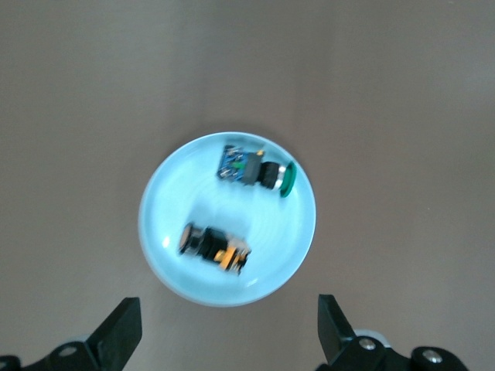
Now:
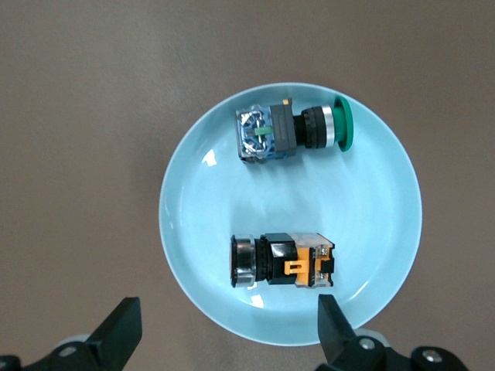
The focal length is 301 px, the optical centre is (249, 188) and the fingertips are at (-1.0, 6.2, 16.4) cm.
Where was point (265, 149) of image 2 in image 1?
[235, 177]
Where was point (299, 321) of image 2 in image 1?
[209, 288]
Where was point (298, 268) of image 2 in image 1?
[224, 257]
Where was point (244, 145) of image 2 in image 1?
[222, 170]
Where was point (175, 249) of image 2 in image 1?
[146, 215]
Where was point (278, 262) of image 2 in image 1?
[213, 250]
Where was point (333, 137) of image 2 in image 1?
[279, 186]
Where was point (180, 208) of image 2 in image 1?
[159, 189]
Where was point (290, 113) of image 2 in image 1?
[260, 161]
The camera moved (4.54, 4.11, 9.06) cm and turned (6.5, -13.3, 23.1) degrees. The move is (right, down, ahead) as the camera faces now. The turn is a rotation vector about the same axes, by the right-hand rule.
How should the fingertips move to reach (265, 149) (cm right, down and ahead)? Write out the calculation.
In image 1: (235, 177)
Lens distortion: small
With the camera's turn undone = (235, 177) rotated by (-6.5, 13.3, -23.1) degrees = (307, 203)
Shift in y = 203 - 149 = 54 px
Pixels from centre = 203 - 188 = 15 px
Depth = (focal length * move down - pixels from centre * move ahead) / shift = (301 * 4.11 - 15 * 9.06) / 54 = (1237.11 - 135.9) / 54 = 1101.21 / 54 = 20.4 cm
Right of the camera = (x - centre x) * depth / focal length = (265 - 249) * 20.4 / 301 = 1.1 cm
Down from the camera = (y - centre y) * depth / focal length = (149 - 188) * 20.4 / 301 = -2.6 cm
From the fingertips = (right, down, depth) - fingertips = (1.1, -2.6, 20.4) - (-1.0, 6.2, 16.4) = (2.1, -8.8, 4.0) cm
Between the fingers? no
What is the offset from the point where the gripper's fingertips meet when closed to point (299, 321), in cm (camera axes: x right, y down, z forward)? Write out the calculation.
In image 1: (209, 288)
Lens distortion: small
With the camera's turn undone = (209, 288) rotated by (-6.5, 13.3, -23.1) degrees = (329, 322)
Shift in x = 329 - 299 = 30 px
Pixels from centre = 329 - 249 = 80 px
Depth = (focal length * move right - pixels from centre * move ahead) / shift = (301 * 4.54 - 80 * 9.06) / 30 = (1366.54 - 724.8) / 30 = 641.74 / 30 = 21.4 cm
Right of the camera = (x - centre x) * depth / focal length = (299 - 249) * 21.4 / 301 = 3.6 cm
Down from the camera = (y - centre y) * depth / focal length = (321 - 188) * 21.4 / 301 = 9.5 cm
From the fingertips = (right, down, depth) - fingertips = (3.6, 9.5, 21.4) - (-1.0, 6.2, 16.4) = (4.6, 3.3, 5.0) cm
Between the fingers? no
